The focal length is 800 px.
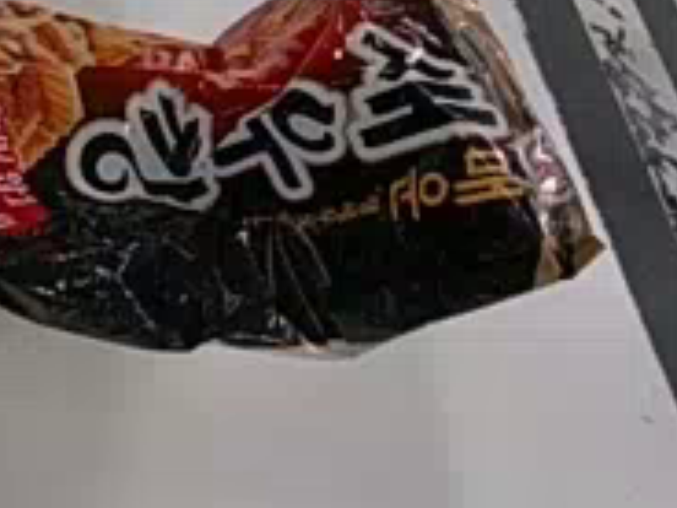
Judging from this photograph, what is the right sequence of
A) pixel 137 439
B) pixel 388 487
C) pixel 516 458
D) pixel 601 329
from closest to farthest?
pixel 137 439
pixel 388 487
pixel 516 458
pixel 601 329

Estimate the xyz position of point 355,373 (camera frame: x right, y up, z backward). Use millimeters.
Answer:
(6, -51, -345)

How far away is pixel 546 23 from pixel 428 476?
87.84 inches

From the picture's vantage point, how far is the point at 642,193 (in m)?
2.29

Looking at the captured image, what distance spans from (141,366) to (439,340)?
0.513ft

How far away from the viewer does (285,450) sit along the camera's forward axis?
30.6 cm

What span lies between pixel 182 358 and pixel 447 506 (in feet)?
0.44

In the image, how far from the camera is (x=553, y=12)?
2.43 metres

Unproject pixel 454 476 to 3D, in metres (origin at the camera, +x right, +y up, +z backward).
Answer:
(0.049, -0.097, -0.355)

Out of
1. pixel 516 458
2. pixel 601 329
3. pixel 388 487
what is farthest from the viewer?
pixel 601 329

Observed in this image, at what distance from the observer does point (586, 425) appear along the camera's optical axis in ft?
1.41

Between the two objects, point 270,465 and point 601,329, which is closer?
point 270,465

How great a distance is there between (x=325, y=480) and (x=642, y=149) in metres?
2.29

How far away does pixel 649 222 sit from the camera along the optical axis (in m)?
2.24

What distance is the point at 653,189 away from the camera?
7.658 ft

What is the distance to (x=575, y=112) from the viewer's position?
2253 mm

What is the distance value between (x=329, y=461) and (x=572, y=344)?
0.614ft

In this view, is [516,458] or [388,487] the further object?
[516,458]

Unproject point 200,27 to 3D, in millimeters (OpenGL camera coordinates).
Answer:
(-68, 110, -384)

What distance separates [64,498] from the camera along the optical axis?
0.809 feet

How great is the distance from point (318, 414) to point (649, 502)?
209 mm

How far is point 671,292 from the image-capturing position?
7.056 feet
